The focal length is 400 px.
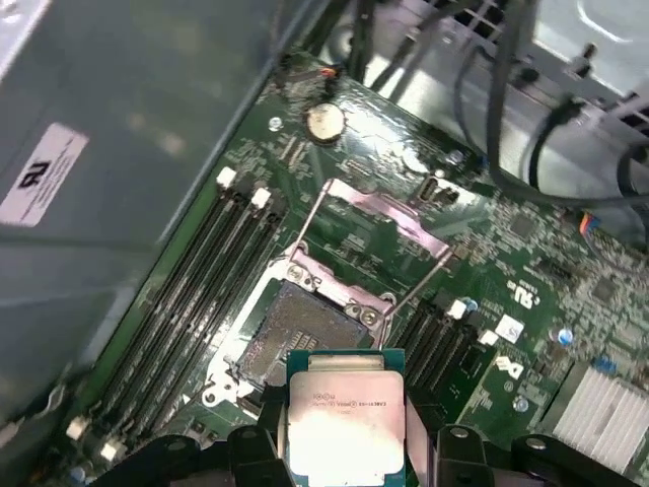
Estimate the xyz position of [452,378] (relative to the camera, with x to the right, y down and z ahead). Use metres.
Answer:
(0.068, 0.068, 0.211)

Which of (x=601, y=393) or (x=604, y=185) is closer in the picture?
(x=601, y=393)

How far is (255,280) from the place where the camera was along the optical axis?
0.219 m

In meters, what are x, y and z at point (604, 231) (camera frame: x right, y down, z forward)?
(0.159, -0.010, 0.224)

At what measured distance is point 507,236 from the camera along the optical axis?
0.734ft

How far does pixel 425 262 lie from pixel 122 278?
0.515ft

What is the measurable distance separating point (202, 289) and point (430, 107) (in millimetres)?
169

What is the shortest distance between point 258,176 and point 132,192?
0.076 meters

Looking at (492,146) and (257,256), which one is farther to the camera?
(257,256)

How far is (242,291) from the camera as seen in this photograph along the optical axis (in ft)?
0.718

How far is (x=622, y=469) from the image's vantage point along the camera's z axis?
0.709 feet

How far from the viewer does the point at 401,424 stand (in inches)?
5.84

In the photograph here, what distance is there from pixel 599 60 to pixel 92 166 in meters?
0.178

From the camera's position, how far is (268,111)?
0.729 ft

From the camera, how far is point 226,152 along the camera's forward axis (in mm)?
222

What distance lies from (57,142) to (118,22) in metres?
0.035

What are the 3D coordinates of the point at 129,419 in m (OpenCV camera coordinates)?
(-0.104, 0.091, 0.214)

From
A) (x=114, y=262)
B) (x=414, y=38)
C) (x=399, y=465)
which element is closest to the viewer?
(x=399, y=465)

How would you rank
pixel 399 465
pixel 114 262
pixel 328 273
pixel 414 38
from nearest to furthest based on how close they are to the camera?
pixel 399 465
pixel 114 262
pixel 328 273
pixel 414 38

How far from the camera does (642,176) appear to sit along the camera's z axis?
0.790 ft

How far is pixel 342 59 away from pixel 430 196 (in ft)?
0.329

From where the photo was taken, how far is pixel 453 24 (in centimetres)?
23.3

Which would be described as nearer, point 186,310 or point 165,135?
point 165,135
